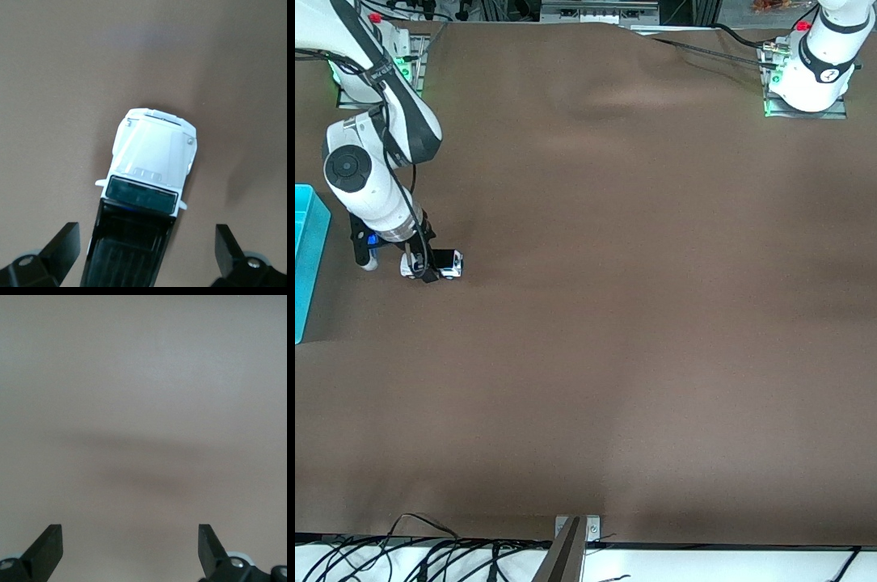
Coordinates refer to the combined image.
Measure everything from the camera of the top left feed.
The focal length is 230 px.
(1) distance camera the white jeep toy @ (146,198)
Solution: I'd say 13.2 centimetres.
